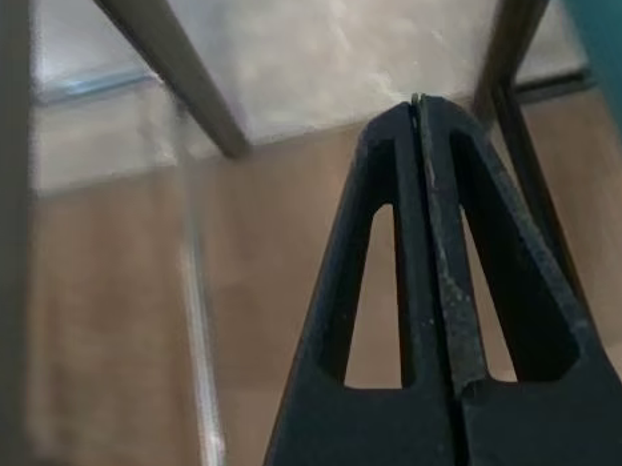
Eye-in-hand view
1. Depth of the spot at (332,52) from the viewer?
~102.7 cm
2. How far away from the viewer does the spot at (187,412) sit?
~92.8 cm
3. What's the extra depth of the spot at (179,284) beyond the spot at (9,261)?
~61.5 cm
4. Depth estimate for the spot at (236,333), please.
~94.5 cm
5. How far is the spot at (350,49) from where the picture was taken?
~102.4 cm
